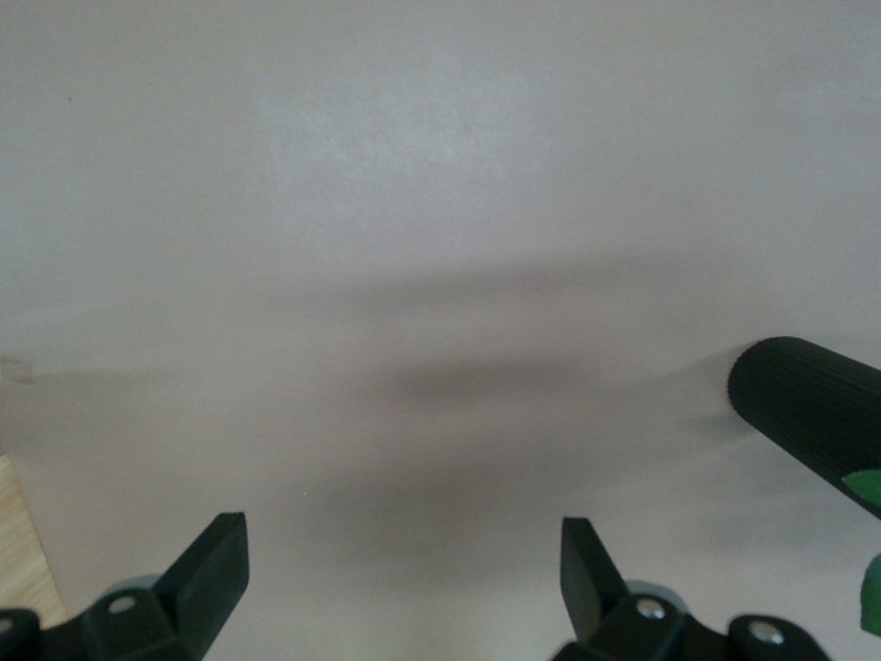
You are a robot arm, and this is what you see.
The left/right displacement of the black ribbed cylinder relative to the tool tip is 300 millimeters right.
